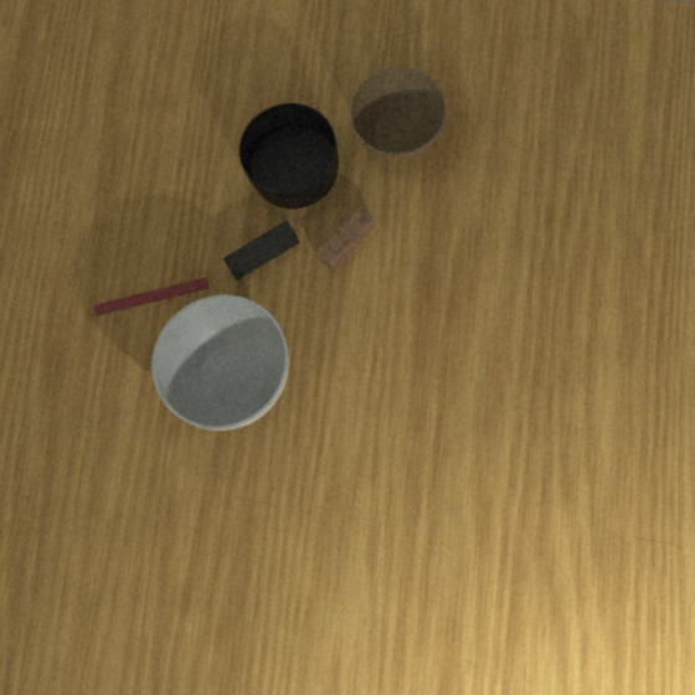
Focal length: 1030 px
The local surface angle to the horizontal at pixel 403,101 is 61°.
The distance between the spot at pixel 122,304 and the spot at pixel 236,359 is 5.6 inches.
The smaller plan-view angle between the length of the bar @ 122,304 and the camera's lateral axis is 13°.
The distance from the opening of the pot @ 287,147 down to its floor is 1.8 inches.
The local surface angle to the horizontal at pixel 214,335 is 46°.
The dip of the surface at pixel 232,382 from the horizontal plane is 0°.
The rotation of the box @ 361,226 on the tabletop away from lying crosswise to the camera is 48°.
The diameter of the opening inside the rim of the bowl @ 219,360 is 5.1 inches.
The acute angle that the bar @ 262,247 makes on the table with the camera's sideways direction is 31°.
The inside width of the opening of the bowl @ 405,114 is 3.8 inches.
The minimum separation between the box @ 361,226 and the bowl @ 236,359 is 3.5 inches.
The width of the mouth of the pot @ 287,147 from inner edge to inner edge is 3.9 inches.
